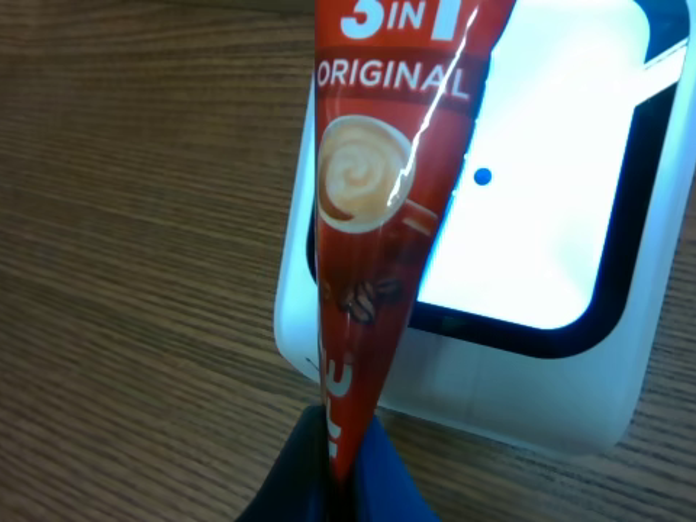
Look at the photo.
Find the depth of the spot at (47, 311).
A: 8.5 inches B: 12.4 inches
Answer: A: 8.5 inches
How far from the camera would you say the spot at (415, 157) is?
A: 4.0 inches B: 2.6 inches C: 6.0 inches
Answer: B: 2.6 inches
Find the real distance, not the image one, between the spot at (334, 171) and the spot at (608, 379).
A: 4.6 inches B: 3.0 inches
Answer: B: 3.0 inches
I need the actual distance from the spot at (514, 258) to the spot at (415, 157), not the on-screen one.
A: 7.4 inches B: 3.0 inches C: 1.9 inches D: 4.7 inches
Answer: C: 1.9 inches
